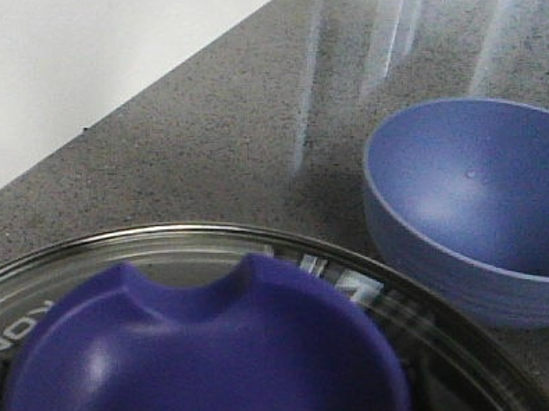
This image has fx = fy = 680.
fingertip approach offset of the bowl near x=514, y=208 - 28 centimetres
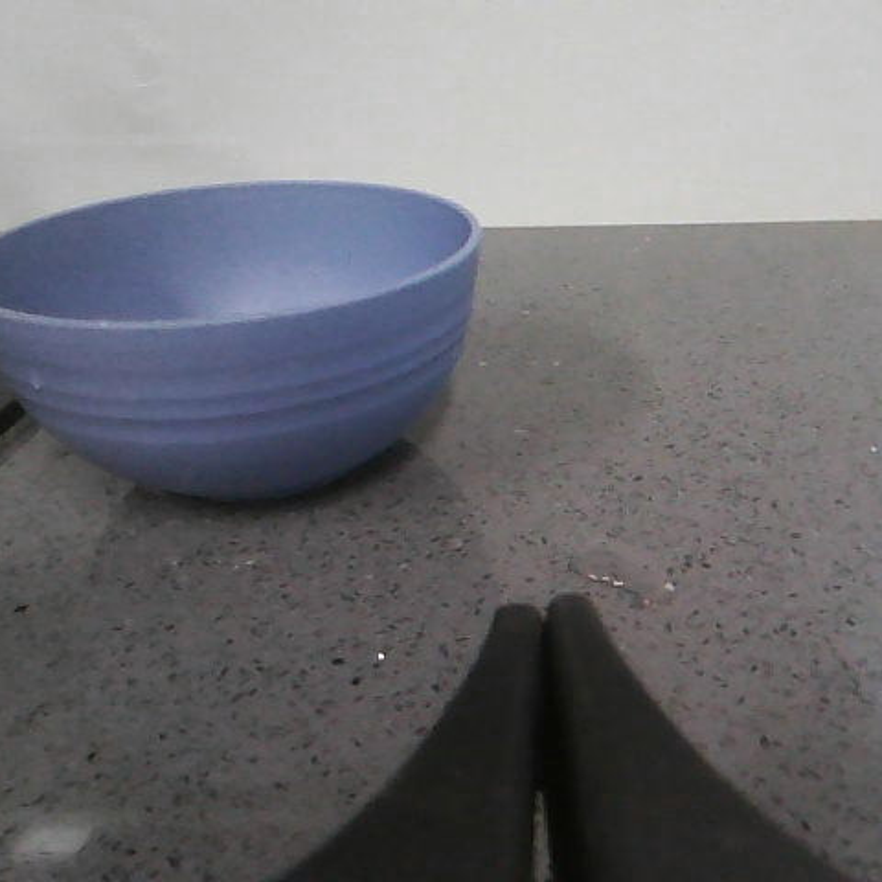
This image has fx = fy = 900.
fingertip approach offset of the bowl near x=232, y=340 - 11 centimetres
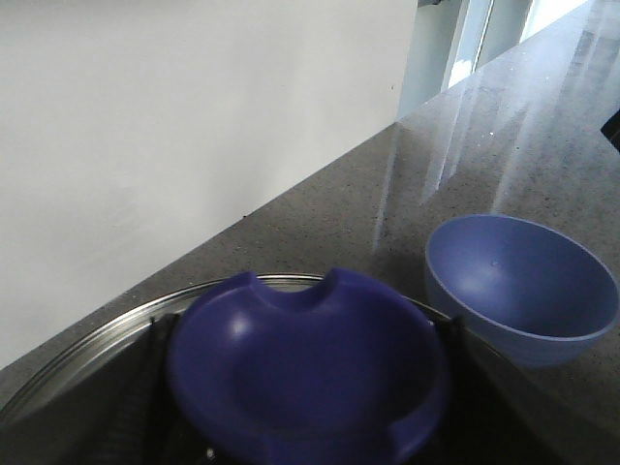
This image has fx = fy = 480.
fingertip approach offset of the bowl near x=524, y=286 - 28 centimetres
